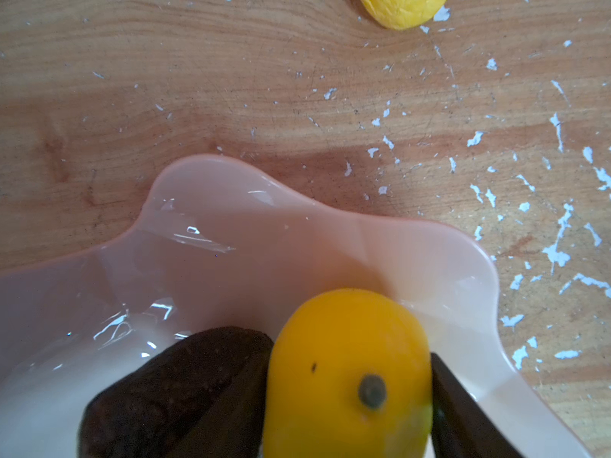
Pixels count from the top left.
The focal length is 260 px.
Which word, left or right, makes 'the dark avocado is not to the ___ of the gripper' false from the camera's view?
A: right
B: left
B
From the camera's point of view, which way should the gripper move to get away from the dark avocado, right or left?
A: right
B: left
A
